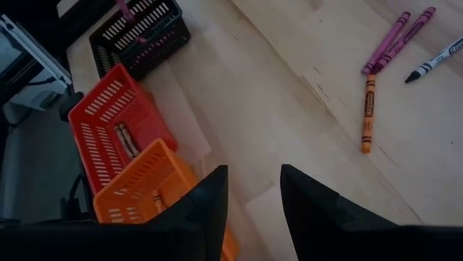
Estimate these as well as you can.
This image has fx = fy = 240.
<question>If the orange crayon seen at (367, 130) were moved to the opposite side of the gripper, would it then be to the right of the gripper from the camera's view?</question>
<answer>No.</answer>
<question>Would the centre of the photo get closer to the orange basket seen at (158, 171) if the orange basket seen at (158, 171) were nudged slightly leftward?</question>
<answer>No.</answer>
